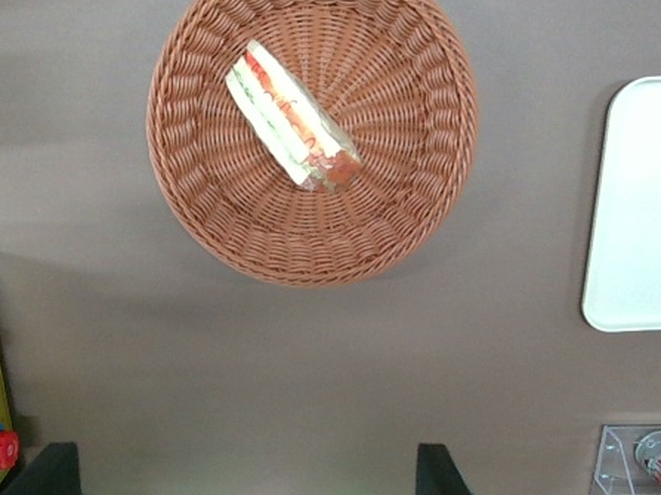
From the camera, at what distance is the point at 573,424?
69.1cm

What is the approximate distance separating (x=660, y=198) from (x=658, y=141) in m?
0.060

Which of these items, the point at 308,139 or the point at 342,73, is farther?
the point at 342,73

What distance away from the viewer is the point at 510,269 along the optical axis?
2.059 feet

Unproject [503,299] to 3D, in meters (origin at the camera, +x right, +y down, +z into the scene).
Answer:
(0.188, 0.057, 0.637)

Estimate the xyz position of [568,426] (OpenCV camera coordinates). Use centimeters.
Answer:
(28.3, 21.4, 69.2)

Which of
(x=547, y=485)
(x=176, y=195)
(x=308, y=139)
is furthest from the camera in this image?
(x=547, y=485)

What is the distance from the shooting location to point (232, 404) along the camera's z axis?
0.659 m

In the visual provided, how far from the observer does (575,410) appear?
68.5 centimetres

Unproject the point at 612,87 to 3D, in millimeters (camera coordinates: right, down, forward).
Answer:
(272, -154, 577)

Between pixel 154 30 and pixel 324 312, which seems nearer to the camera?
pixel 154 30

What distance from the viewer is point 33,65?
0.538 metres

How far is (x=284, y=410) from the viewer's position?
2.183 ft

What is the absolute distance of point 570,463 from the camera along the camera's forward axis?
27.89 inches

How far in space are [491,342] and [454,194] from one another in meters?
0.205

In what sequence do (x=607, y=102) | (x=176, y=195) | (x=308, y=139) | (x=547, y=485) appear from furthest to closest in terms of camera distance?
(x=547, y=485), (x=607, y=102), (x=176, y=195), (x=308, y=139)

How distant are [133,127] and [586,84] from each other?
0.443m

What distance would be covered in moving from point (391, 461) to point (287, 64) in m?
0.473

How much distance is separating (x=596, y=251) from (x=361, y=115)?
291 mm

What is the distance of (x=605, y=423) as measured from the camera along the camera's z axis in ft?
2.274

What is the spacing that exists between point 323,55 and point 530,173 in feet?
0.789

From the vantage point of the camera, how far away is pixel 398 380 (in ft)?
2.170
